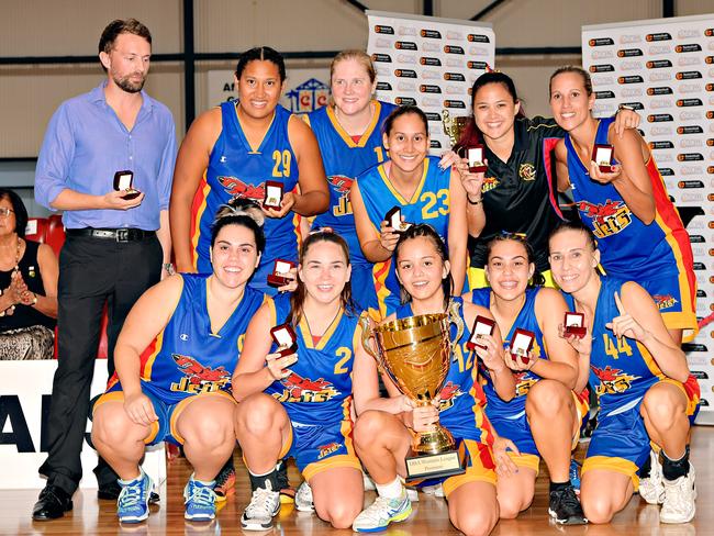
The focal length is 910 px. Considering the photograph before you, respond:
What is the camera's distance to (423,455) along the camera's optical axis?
331cm

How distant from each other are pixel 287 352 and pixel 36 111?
1018cm

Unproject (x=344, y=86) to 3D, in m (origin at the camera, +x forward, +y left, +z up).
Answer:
(4.26, 0.06, 0.85)

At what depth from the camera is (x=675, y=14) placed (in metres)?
11.4

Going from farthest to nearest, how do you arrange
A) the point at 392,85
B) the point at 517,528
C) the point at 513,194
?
1. the point at 392,85
2. the point at 513,194
3. the point at 517,528

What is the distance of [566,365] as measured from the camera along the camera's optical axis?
146 inches

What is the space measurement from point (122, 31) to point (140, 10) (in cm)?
866

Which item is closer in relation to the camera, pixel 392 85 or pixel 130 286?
pixel 130 286

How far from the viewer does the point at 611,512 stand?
3.51m

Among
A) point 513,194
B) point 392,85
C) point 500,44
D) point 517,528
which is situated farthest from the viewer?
point 500,44

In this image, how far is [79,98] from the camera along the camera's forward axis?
3977 millimetres

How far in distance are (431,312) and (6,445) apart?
6.99 ft

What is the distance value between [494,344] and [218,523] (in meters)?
1.32

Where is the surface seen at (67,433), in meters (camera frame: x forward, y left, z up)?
(3.88, 1.24, -0.71)

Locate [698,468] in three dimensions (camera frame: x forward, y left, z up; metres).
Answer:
(4.63, -1.74, -1.02)

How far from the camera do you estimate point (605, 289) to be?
3.69 m

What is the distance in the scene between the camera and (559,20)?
11742mm

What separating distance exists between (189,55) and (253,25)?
0.93 metres

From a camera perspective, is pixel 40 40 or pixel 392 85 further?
pixel 40 40

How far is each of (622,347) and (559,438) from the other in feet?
1.55

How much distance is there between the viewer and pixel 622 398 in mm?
3783

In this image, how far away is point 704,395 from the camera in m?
6.62

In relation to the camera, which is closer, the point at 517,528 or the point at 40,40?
the point at 517,528
